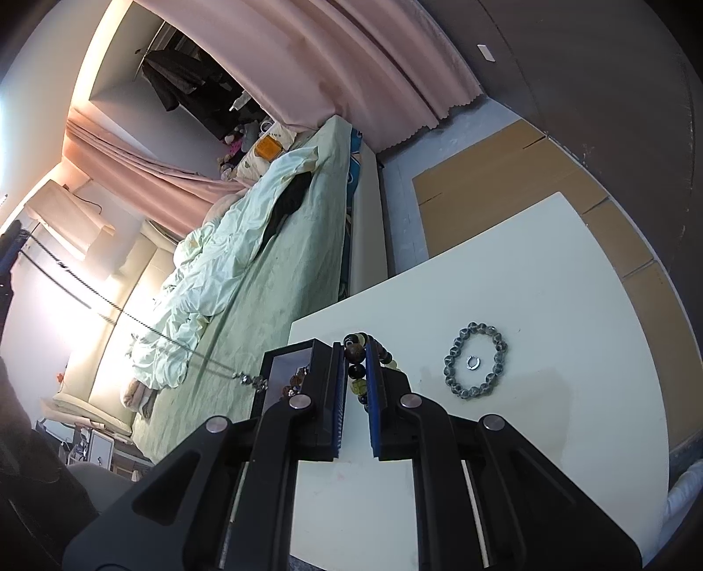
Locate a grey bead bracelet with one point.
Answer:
(476, 360)

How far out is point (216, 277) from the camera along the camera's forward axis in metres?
0.826

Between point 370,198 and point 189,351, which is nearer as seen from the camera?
point 189,351

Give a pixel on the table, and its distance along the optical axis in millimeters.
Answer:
[548, 285], 197 millimeters

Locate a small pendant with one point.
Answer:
(255,381)

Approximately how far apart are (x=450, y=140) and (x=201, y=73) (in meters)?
2.029

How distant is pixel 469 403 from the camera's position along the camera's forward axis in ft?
0.657

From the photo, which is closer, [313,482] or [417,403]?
[417,403]

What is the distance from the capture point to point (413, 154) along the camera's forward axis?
144.2cm

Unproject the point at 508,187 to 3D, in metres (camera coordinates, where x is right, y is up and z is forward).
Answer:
(0.581, 0.350, 0.841)

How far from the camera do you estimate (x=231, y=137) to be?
221.0cm

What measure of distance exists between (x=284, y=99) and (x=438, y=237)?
1111 millimetres

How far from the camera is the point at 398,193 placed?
1.336 meters

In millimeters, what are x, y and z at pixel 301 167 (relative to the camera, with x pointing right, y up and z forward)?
(-166, 376, 825)

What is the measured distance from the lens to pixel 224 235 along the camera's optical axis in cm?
124.3

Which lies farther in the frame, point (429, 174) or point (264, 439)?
point (429, 174)

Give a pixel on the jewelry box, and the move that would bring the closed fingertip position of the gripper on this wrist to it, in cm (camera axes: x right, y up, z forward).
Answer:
[285,364], offset (-9.5, -8.0, 23.2)

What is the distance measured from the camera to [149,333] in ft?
3.644

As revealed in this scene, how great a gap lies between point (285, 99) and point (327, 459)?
1594mm

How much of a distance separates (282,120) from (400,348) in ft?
4.751

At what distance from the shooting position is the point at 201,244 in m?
1.420
